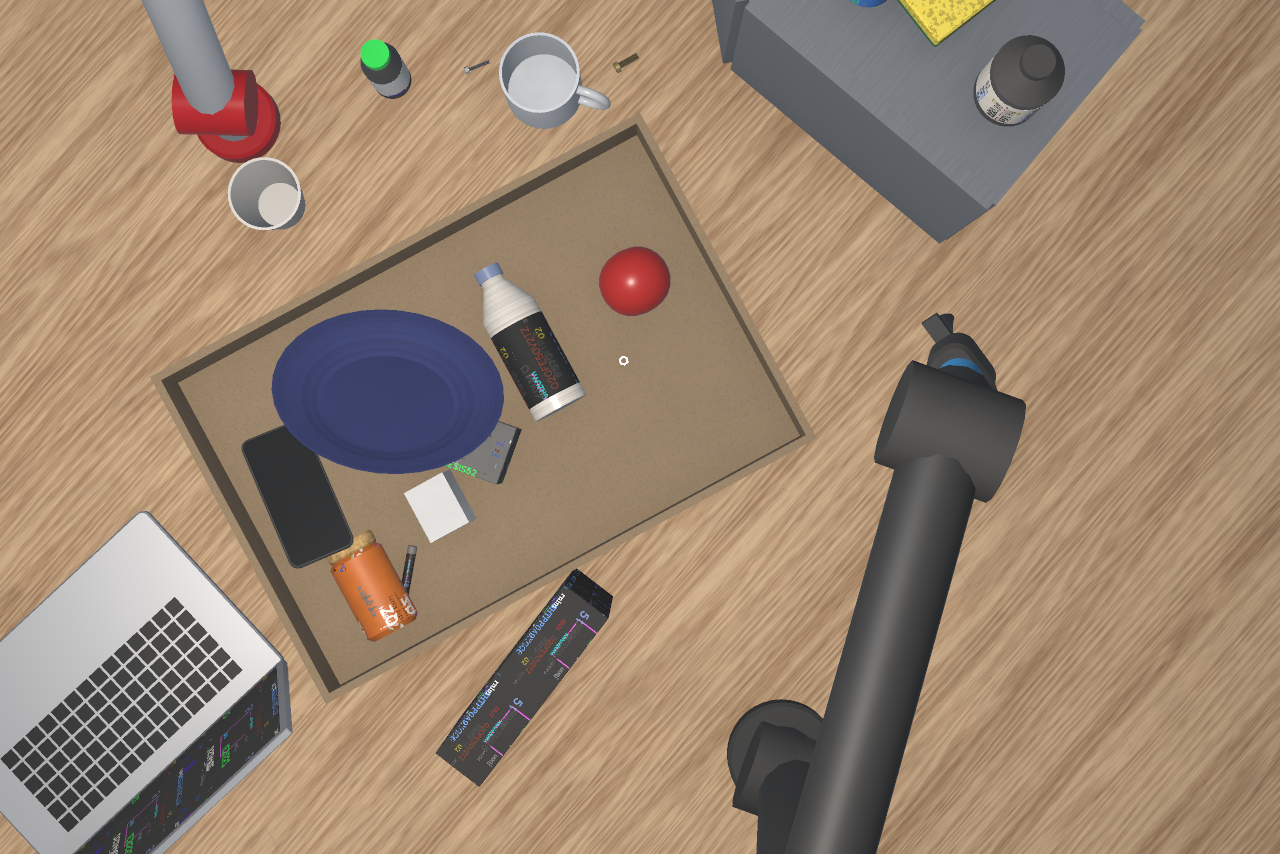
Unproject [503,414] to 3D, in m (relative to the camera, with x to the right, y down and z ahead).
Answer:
(-0.152, -0.014, 2.043)

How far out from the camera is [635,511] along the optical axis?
2041 mm

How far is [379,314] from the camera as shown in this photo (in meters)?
1.996

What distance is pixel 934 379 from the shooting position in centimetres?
152.7

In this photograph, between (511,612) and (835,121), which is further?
(511,612)

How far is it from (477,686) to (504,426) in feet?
0.996

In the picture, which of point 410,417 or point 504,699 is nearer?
point 504,699

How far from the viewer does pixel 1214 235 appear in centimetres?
204.8

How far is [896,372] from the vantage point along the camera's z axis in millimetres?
2046

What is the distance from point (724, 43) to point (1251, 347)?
2.227ft

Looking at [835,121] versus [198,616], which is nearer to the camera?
[835,121]

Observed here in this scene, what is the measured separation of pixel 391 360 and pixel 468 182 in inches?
8.97

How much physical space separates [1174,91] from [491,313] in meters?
0.803

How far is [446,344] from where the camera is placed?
1.990 meters

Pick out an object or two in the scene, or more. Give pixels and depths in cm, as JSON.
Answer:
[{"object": "cup", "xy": [266, 195], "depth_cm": 204.6}, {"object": "bottle", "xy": [385, 69], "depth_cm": 193.8}]

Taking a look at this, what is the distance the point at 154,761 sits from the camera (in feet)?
6.656

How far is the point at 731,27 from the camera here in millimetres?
1876

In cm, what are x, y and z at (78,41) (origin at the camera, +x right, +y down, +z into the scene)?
(-62.9, -43.2, 205.3)
